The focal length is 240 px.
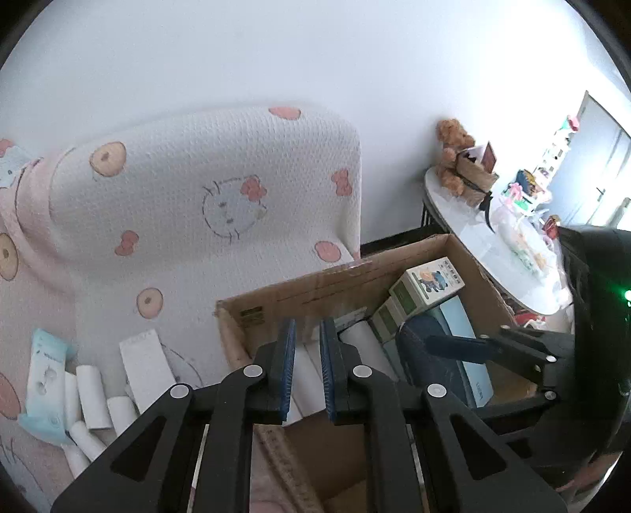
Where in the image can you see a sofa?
(205, 190)

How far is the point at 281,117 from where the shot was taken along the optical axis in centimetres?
34.2

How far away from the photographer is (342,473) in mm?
233

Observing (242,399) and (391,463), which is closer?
(391,463)

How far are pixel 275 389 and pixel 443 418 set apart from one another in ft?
0.183

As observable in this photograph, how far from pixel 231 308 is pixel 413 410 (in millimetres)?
180

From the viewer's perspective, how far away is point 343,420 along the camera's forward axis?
0.067 m

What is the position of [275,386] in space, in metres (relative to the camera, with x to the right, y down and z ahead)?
(-0.013, 0.042, 0.076)

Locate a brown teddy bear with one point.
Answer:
(452,154)

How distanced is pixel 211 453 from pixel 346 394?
4.6 cm

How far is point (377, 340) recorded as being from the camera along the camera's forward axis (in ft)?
1.013

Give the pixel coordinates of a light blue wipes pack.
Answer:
(45,379)

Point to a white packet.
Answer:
(146, 367)

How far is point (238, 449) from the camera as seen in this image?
0.047 metres

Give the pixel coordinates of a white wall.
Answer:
[276,51]

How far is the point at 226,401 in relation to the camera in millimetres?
63

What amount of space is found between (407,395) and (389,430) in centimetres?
2.2

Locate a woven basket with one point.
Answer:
[475, 178]

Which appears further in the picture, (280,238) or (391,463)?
(280,238)

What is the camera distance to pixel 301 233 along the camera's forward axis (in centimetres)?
49.4

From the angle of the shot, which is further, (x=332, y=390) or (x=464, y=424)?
(x=332, y=390)

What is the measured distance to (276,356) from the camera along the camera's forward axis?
91mm

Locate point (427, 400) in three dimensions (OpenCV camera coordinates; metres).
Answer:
(0.036, 0.042, 0.061)
